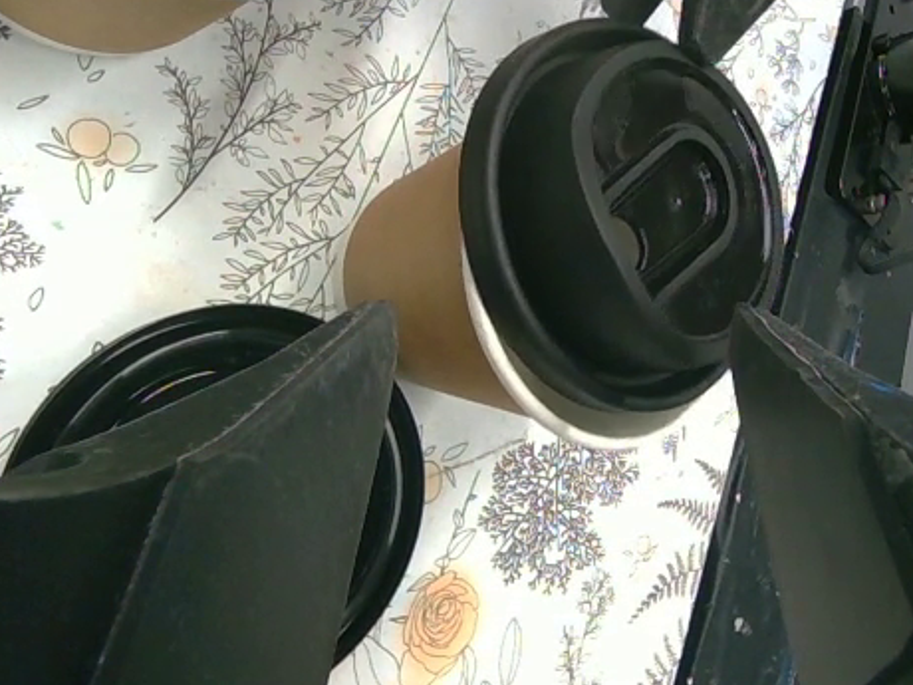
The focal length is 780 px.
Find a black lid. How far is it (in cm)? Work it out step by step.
Location: (618, 191)
Opposite edges: (621, 26), (621, 408)
Apparent size = 408 - 26 = 382 px
Real size: about 8.2 cm
Distance = focal length * real size / apparent size = 780 * 8.2 / 382 = 16.7 cm
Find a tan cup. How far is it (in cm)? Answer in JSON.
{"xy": [72, 2], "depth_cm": 15.4}
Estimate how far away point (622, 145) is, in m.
0.161
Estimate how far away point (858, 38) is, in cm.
46.5
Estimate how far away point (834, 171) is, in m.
0.424
